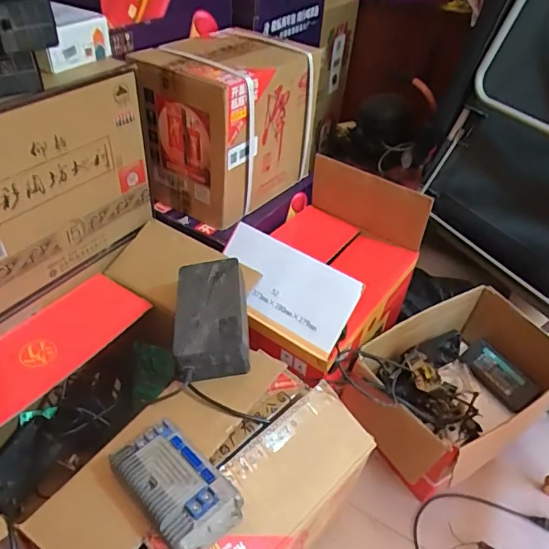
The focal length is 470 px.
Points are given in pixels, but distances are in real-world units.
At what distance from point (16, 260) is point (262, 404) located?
435 mm

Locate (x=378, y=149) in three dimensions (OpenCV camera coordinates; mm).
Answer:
(329, -395, 1492)

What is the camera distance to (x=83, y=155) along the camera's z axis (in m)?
0.737

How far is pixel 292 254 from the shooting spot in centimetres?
81.7

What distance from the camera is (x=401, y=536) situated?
0.844 meters

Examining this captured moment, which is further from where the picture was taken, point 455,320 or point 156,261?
point 455,320

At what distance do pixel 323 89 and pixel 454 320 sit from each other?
0.853 m

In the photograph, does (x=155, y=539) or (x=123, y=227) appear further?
(x=123, y=227)

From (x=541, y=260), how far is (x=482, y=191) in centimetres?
20.2

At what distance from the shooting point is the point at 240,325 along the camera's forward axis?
2.224 feet

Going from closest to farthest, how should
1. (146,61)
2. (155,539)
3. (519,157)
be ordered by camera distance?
(155,539) → (146,61) → (519,157)

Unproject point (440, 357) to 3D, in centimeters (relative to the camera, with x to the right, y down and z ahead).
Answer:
(38.5, 19.1, 109.5)

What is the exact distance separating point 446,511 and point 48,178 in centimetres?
89.8

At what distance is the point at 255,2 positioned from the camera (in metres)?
0.972

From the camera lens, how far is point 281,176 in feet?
3.346

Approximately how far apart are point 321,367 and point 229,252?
0.269 meters

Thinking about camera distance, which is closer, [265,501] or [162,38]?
[265,501]

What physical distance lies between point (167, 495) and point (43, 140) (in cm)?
50.3

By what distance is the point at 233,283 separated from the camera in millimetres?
741

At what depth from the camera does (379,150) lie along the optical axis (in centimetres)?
149.1

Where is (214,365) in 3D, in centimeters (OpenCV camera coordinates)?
(-8.7, 13.1, 68.0)

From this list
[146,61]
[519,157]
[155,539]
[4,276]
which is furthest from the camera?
[519,157]

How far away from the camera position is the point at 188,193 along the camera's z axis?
0.936 meters
